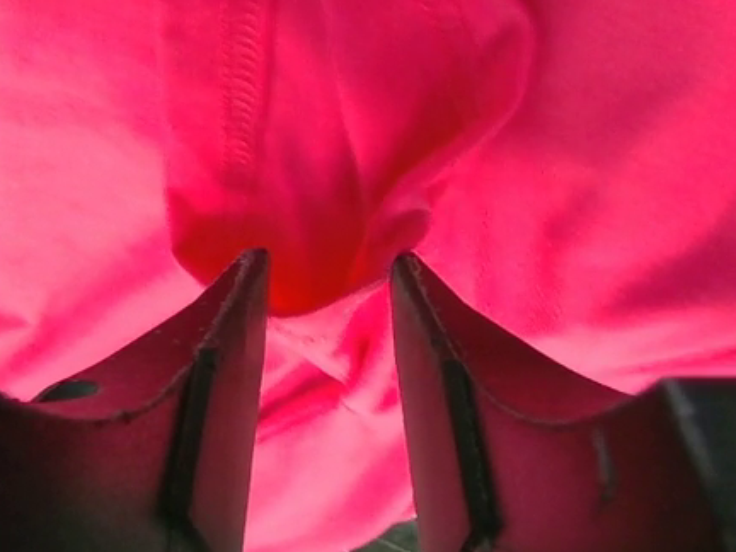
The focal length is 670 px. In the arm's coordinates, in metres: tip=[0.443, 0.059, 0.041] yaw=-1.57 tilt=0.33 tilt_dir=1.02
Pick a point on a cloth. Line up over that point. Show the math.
Cloth: at (527, 28)
Going straight down, the gripper lands at: (344, 225)
Offset right in the picture ≈ 0.033 m
Offset up in the picture ≈ 0.056 m
Picture right, in the arm's axes = (cos(yaw), sin(yaw)) = (cos(-1.57), sin(-1.57)) = (0.001, -1.000)
Picture up, in the arm's axes = (-sin(yaw), cos(yaw)) = (1.000, 0.001)
Move = offset right × picture right + offset up × picture up = 0.033 × (0.001, -1.000) + 0.056 × (1.000, 0.001) = (0.056, -0.033) m
New position = tip + move = (0.443, 0.059) + (0.056, -0.033) = (0.499, 0.026) m
Distance to move = √(0.056² + (-0.033)²) = 0.065 m
Lined up before moving (within 0.02 m)? 0.065 ≥ 0.02, so no
